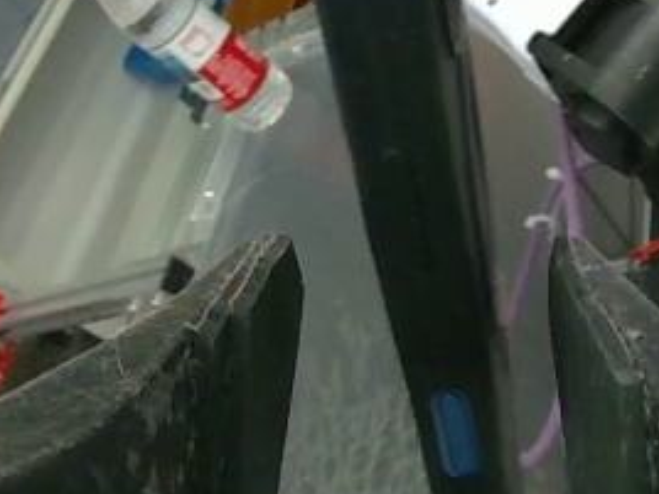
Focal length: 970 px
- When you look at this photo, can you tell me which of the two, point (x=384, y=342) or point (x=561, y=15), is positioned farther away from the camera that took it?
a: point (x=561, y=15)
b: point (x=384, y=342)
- b
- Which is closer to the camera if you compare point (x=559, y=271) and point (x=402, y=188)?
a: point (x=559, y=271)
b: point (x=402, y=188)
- b
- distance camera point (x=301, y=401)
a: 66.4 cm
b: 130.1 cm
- a
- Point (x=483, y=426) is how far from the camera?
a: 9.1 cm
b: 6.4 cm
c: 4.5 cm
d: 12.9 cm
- d
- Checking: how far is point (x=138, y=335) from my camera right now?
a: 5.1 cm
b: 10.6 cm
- b
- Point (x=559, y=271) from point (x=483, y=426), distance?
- 2.3 cm
